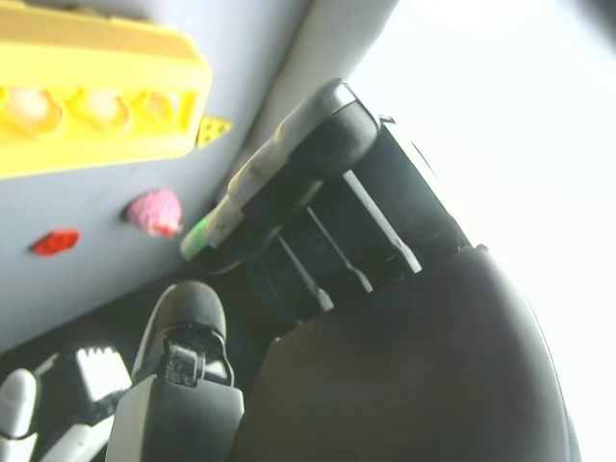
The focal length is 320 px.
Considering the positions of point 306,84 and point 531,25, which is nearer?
point 531,25

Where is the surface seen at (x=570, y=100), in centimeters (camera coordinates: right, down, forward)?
(19.8, -12.0, 25.7)

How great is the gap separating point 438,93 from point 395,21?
0.258 ft

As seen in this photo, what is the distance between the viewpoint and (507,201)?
0.330m

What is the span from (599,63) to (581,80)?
0.015m

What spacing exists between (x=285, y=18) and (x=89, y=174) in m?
0.275

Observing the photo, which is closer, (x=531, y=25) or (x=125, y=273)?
(x=531, y=25)

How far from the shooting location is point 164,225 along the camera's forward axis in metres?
0.460

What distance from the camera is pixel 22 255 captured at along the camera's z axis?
15.30 inches

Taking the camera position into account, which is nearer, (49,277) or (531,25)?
(531,25)

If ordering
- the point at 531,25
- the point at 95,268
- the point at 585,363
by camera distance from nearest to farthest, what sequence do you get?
the point at 531,25 < the point at 585,363 < the point at 95,268

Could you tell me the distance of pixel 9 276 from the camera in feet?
1.322

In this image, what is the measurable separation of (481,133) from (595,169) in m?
0.100

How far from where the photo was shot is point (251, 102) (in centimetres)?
42.6

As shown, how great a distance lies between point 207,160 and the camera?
47.8 centimetres

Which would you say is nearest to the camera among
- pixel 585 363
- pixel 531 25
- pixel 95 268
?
pixel 531 25

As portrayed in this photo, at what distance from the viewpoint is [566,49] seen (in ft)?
0.796

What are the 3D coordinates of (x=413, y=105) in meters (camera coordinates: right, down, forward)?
(0.088, -0.148, 0.334)

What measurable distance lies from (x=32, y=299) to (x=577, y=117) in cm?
72.9

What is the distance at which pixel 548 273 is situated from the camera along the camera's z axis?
336 millimetres

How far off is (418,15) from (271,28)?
154 mm

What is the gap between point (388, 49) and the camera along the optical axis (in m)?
0.318

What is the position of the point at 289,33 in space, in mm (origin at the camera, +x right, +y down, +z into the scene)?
(-46, -242, 360)
